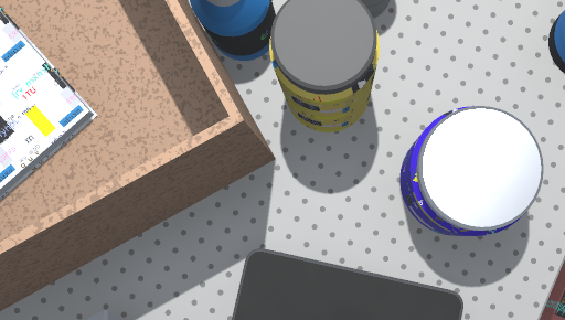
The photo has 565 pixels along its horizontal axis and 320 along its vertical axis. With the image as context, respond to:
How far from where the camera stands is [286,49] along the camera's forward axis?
0.37 meters

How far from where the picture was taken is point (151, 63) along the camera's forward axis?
1.707 feet

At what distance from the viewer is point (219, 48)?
50.6 centimetres

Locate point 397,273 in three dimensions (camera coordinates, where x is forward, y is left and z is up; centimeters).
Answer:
(49.2, -8.3, -8.2)

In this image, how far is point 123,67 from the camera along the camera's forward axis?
522mm

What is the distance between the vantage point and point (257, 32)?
0.47m

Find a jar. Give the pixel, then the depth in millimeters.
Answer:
[324,56], 369 millimeters

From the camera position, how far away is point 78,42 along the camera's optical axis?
0.53 m

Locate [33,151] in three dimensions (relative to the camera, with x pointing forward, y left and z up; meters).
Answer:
(0.502, 0.172, 0.005)

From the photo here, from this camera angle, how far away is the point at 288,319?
0.49 meters

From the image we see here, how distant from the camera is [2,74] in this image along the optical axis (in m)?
0.51
